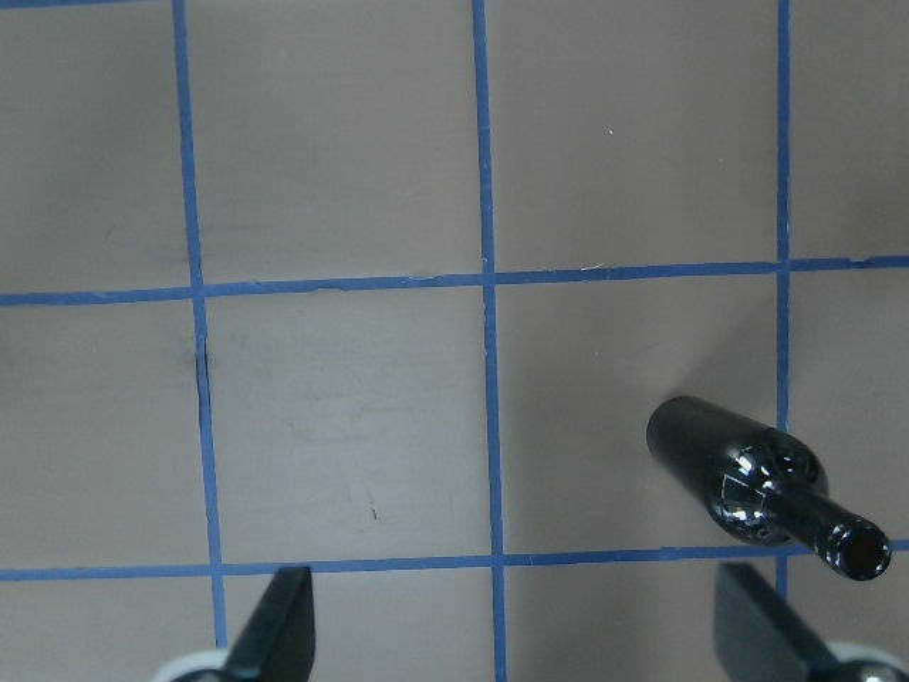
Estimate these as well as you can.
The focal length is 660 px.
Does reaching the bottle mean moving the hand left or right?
Right
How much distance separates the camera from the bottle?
0.377 meters
